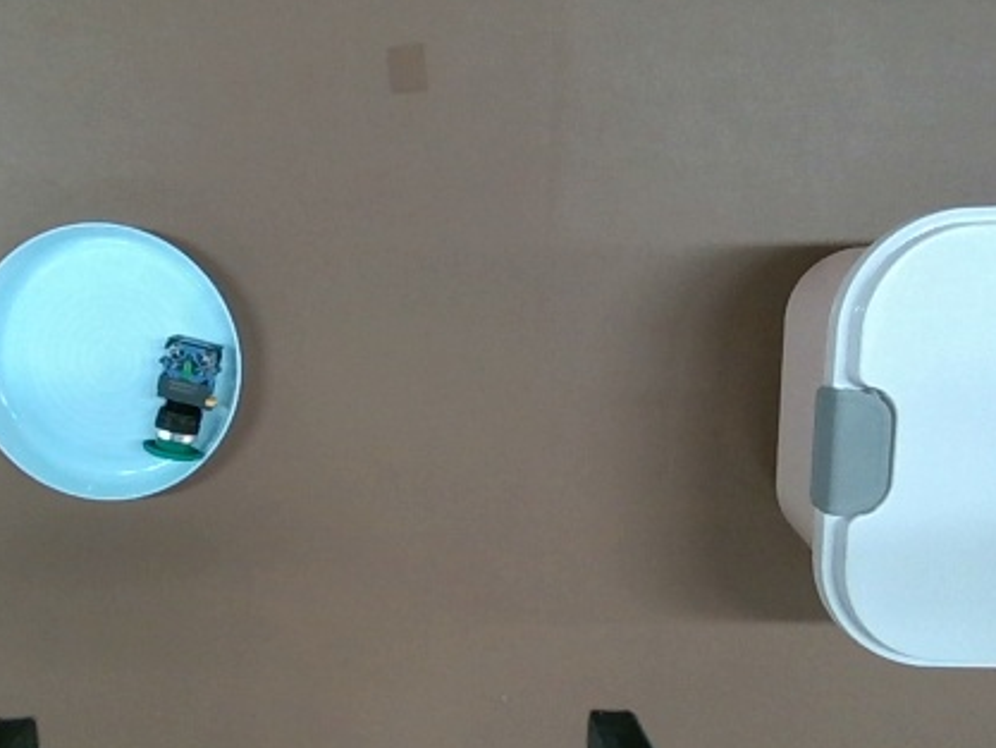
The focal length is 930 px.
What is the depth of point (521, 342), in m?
0.607
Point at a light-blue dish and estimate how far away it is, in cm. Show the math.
Position in the image: (70, 323)
Edges: (103, 223), (103, 498)
Span in pixels = 498 − 223 = 275 px
Physical span ≈ 18.2 cm
Depth = focal length × physical span / span in pixels = 930 × 18.2 / 275 = 61.5 cm
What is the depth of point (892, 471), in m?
0.456
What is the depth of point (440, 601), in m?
0.638
